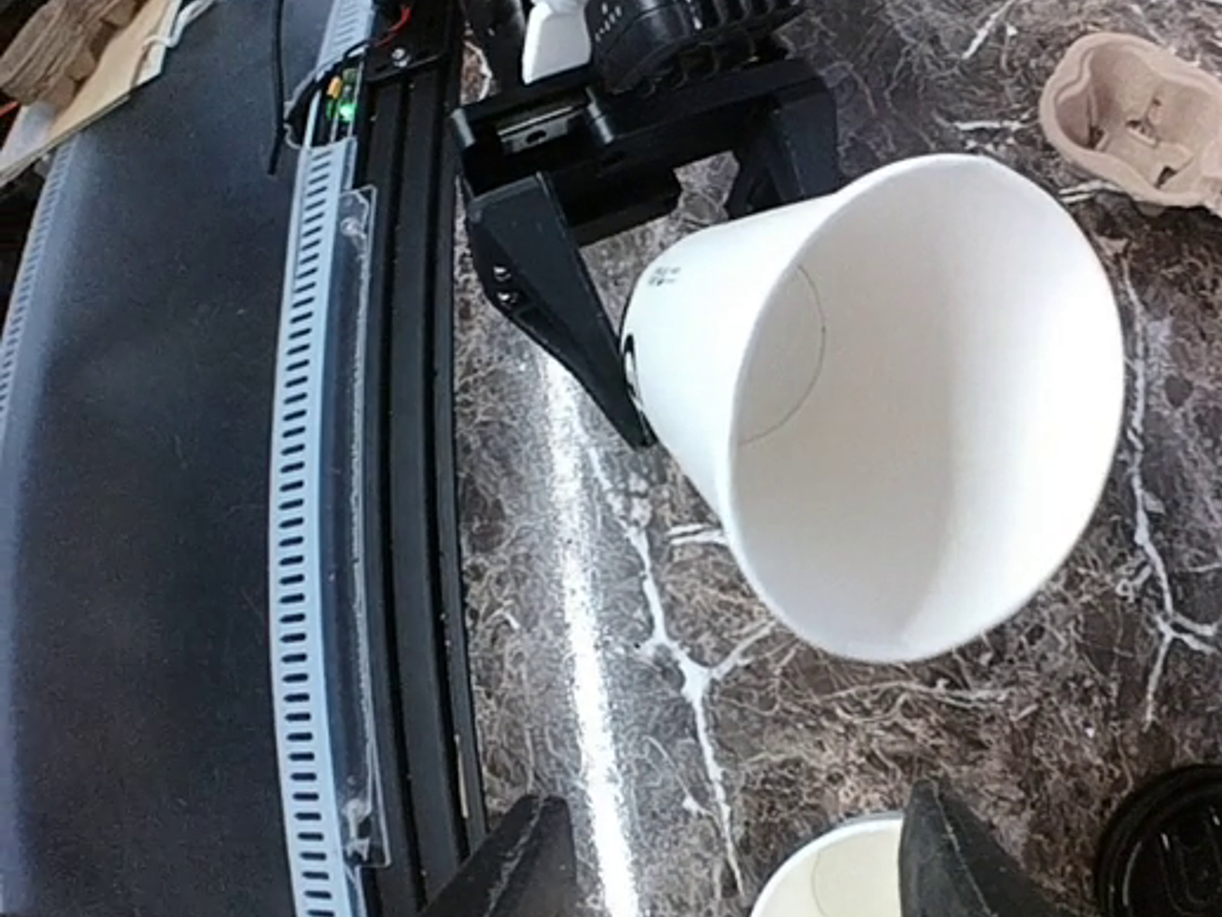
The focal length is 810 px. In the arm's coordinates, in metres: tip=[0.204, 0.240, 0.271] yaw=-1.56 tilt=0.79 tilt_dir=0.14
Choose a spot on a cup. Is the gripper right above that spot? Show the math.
Cup: at (875, 367)
Spot straight below the gripper: (813, 734)
Error right in the image: about 0.023 m
Error up in the image: about 0.089 m
Image right, in the arm's axes = (cos(yaw), sin(yaw)) = (cos(-1.56), sin(-1.56)) = (0.011, -1.000)
Image up, in the arm's axes = (-sin(yaw), cos(yaw)) = (1.000, 0.011)
Move = error right * image right + error up * image up = 0.023 * (0.011, -1.000) + 0.089 * (1.000, 0.011) = (0.089, -0.022) m
Target = tip + move = (0.204, 0.240) + (0.089, -0.022) = (0.293, 0.218) m
Length of the move = sqrt(0.089^2 + (-0.022)^2) = 0.092 m
Lined up (within 0.02 m)? 0.092 >= 0.02, so no
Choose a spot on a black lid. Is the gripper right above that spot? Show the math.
Black lid: at (1206, 859)
Spot straight below the gripper: (813, 734)
Error right in the image: about 0.166 m
Error up in the image: about -0.065 m
Image right, in the arm's axes = (cos(yaw), sin(yaw)) = (cos(-1.56), sin(-1.56)) = (0.011, -1.000)
Image up, in the arm's axes = (-sin(yaw), cos(yaw)) = (1.000, 0.011)
Move = error right * image right + error up * image up = 0.166 * (0.011, -1.000) + (-0.065) * (1.000, 0.011) = (-0.063, -0.167) m
Target = tip + move = (0.204, 0.240) + (-0.063, -0.167) = (0.141, 0.073) m
Length of the move = sqrt((-0.063)^2 + (-0.167)^2) = 0.178 m
Lined up (within 0.02 m)? 0.178 >= 0.02, so no
